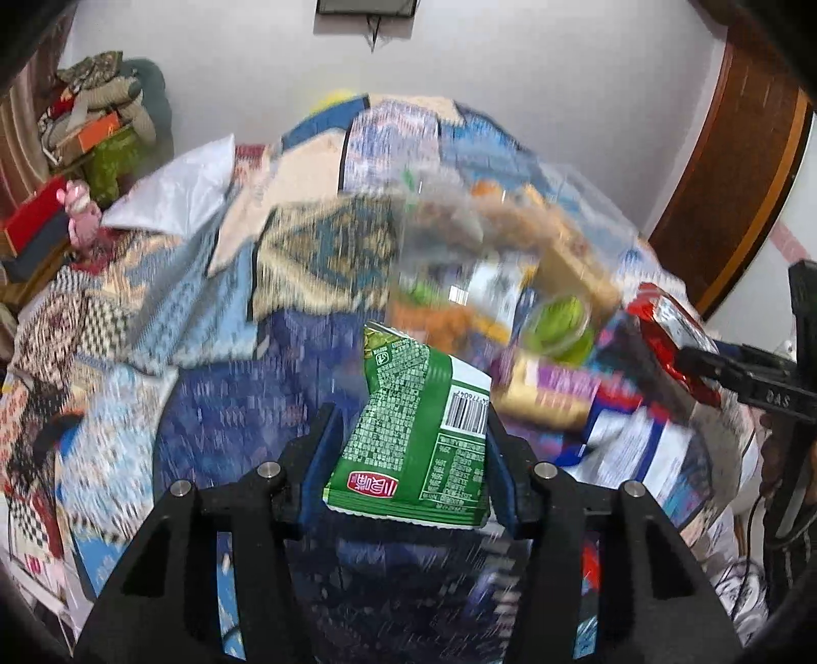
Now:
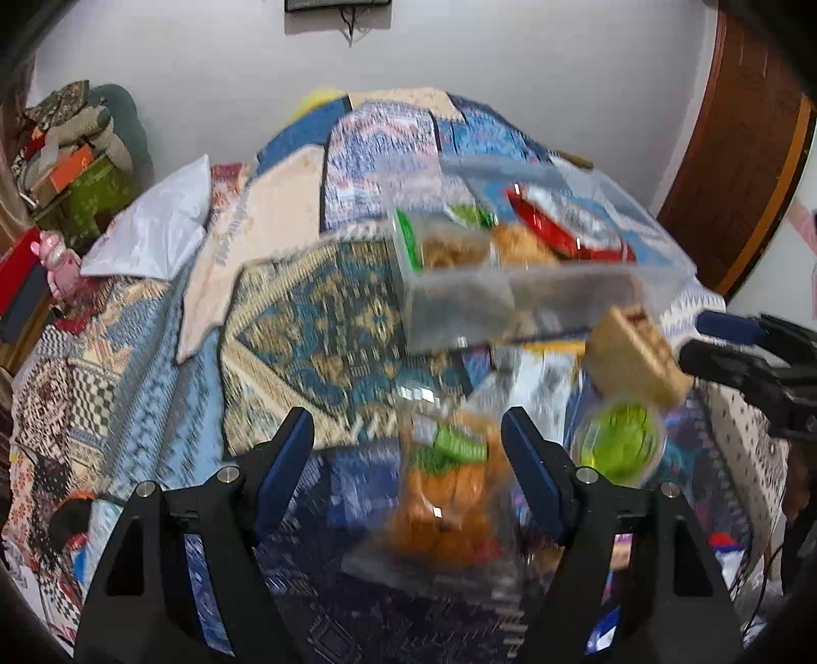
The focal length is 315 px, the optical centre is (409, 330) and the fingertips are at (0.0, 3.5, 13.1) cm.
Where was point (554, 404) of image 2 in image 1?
[506, 299]
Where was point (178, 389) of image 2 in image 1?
[207, 290]
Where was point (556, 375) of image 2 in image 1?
[508, 279]
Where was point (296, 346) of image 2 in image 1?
[317, 251]
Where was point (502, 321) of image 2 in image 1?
[474, 252]
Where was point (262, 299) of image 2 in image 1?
[291, 224]
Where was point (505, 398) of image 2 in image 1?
[465, 287]
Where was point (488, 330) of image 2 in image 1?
[461, 252]
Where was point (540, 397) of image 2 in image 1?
[493, 289]
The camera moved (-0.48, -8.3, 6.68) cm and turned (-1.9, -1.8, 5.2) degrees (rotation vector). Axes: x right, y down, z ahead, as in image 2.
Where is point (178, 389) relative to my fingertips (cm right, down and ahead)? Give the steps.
Same point in image 1: (207, 290)
Lens distortion: too large to triangulate
Estimated depth ≈ 21.1 cm
Right of the camera ≈ -19.6 cm
Down from the camera ≈ 5.1 cm
From the fingertips = (right, down, depth) - fingertips = (-19.6, 5.1, 21.1) - (0.0, 3.5, 13.1) = (-19.6, 1.6, 8.0) cm
Would closing now pinch that exact spot? no
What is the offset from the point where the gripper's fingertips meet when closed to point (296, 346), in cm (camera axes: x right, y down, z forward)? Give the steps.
Same point in image 1: (317, 251)
Lens distortion: small
Without the rotation = (317, 251) rotated by (1.9, 1.8, -5.2) degrees = (320, 249)
Disparity in y = 249 - 346 = -97 px
Pixels from centre = 249 - 330 = -81 px
Depth = (focal length * move down - pixels from centre * move ahead) / disparity = (315 * (-8.3) - (-81) * 6.68) / (-97) = (-2614.5 - (-541.08)) / (-97) = -2073.42 / (-97) = 21.4 cm
Right of the camera ≈ -8.0 cm
Down from the camera ≈ 1.1 cm
From the fingertips = (right, down, depth) - fingertips = (-8.0, 1.1, 21.4) - (0.0, 3.5, 13.1) = (-8.0, -2.4, 8.3) cm
Would closing now pinch that exact spot? no
